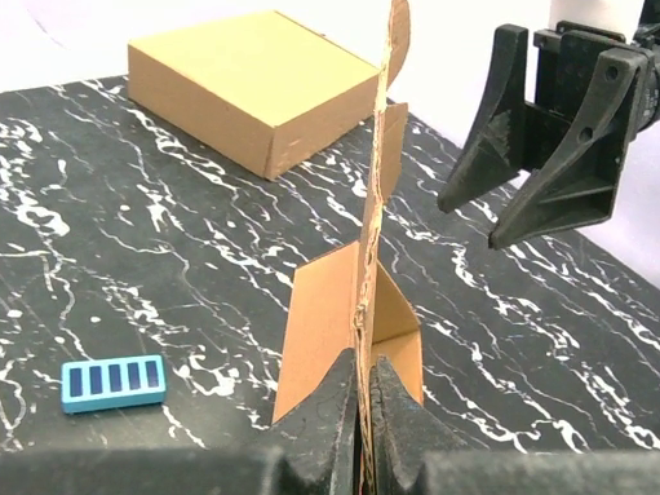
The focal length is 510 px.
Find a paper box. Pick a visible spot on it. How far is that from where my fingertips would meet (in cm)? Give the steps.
Where the fingertips would meet: at (365, 366), depth ≈ 14.9 cm
Paper box: at (253, 84), depth ≈ 53.2 cm
Ahead = object depth - fingertip depth = 53.2 - 14.9 = 38.3 cm
Right of the fingertips ≈ -12.3 cm
Down from the fingertips ≈ -24.8 cm
Straight-line distance = √(ahead² + right² + down²) = √(38.3² + (-12.3)² + (-24.8)²) = 47.3 cm
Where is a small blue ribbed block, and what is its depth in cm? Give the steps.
Position in the image: (129, 381)
Edge pixels: (110, 359), (114, 407)
Size in the image = √((114 - 110)² + (407 - 359)²) = 48 px
True size ≈ 3.1 cm
Distance = focal length · true size / size in the image = 510 · 3.1 / 48 = 32.9 cm
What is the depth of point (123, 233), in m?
0.42
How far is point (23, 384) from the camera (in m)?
0.31
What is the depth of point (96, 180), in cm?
44.8
